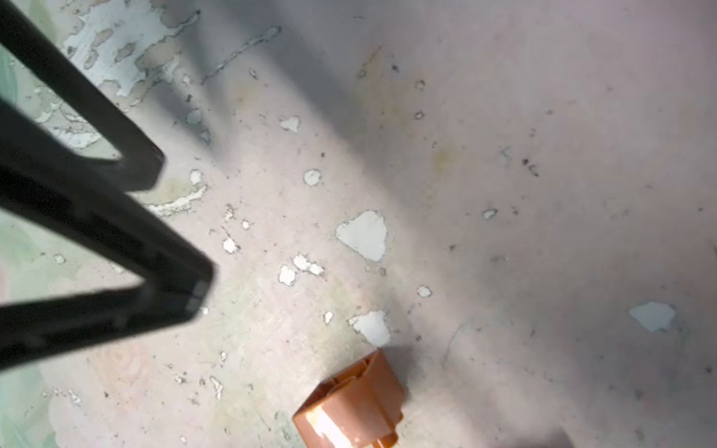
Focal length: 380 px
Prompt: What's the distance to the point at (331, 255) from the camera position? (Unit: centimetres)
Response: 16.1 cm.

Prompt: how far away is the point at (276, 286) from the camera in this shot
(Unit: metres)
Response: 0.166 m.

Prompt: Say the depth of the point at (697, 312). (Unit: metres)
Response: 0.137 m.

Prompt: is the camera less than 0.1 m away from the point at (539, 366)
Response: No.

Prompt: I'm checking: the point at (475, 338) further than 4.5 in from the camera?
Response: Yes.

